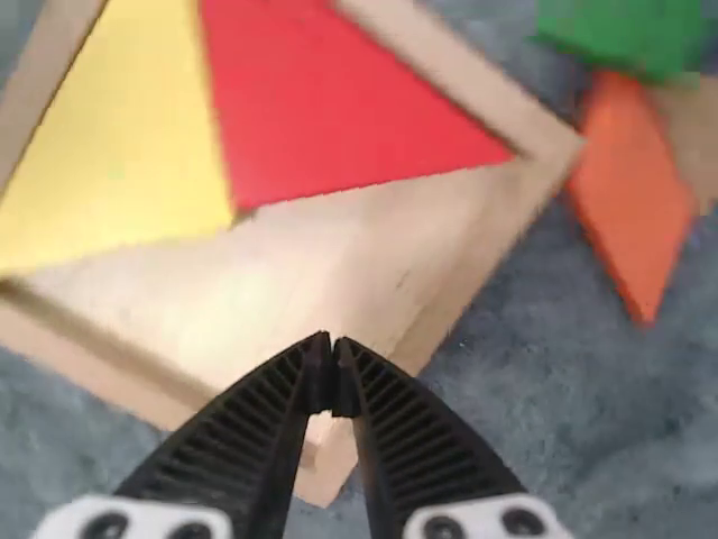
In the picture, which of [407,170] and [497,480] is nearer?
[497,480]

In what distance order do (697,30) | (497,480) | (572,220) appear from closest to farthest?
(497,480) → (697,30) → (572,220)

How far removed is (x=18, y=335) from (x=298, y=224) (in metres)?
0.083

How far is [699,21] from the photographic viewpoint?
113 millimetres

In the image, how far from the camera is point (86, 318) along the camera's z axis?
0.143 meters

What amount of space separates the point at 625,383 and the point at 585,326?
0.022 metres

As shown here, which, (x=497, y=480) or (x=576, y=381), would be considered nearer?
(x=497, y=480)

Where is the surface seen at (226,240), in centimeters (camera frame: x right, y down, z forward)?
(-3.4, -0.6, 13.7)

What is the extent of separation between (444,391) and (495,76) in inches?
3.40

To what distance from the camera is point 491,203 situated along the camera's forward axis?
5.32 inches

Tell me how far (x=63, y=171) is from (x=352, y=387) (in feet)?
0.304

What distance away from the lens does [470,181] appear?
0.134m

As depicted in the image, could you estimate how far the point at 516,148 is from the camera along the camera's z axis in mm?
131

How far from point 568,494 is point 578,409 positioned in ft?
0.092

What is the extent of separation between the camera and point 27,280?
14.1 cm

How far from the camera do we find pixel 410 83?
0.413 ft

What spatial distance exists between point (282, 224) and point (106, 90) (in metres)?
0.054

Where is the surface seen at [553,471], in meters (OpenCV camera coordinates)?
(0.061, 0.063, 0.155)

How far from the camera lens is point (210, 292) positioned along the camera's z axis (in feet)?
0.460

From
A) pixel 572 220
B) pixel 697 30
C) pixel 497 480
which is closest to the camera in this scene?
pixel 497 480

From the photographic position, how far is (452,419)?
3.75 inches

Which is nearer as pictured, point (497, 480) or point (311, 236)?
point (497, 480)

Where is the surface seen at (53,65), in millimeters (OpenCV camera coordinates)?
(-73, -48, 125)
